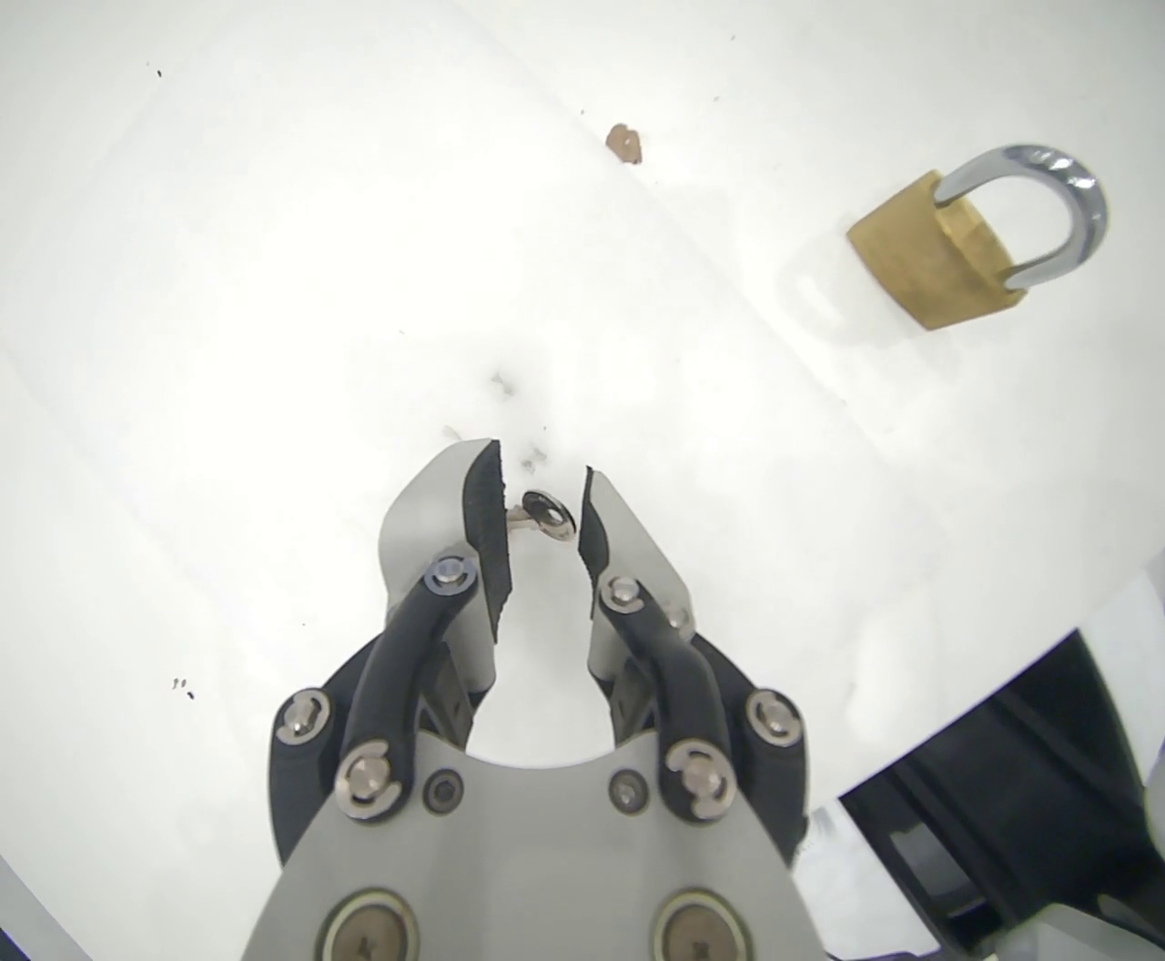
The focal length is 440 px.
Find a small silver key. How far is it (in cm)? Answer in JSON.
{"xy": [548, 515], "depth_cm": 14.3}
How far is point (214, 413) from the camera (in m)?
0.150
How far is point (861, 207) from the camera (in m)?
0.142
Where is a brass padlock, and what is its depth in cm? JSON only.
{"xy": [937, 264], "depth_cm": 12.0}
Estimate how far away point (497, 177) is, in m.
0.141
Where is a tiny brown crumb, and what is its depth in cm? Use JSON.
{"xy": [623, 144], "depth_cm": 14.0}
